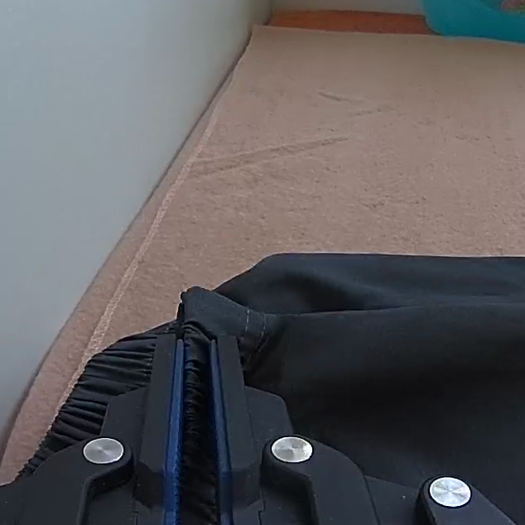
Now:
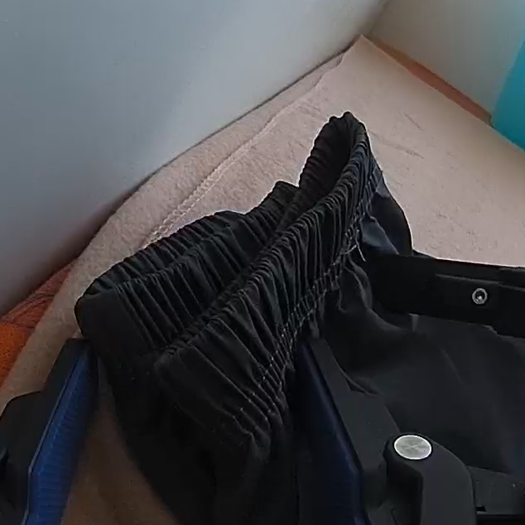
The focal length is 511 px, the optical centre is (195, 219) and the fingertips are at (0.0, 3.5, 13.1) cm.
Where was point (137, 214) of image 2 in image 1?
[36, 408]
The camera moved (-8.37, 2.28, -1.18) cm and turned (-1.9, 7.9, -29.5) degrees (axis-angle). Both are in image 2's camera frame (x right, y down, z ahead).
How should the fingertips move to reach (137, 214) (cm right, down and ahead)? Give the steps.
Same point in image 1: (36, 408)
Lens distortion: too large to triangulate
Depth by eye ≈ 17.5 cm
Right of the camera = (x − centre x) × depth / focal length = (137 − 195) × 17.5 / 511 = -2.0 cm
Down from the camera = (y − centre y) × depth / focal length = (214 − 219) × 17.5 / 511 = -0.2 cm
From the fingertips = (right, down, depth) − fingertips = (-2.0, -0.2, 17.5) − (0.0, 3.5, 13.1) = (-2.0, -3.7, 4.4) cm
Between the fingers? no
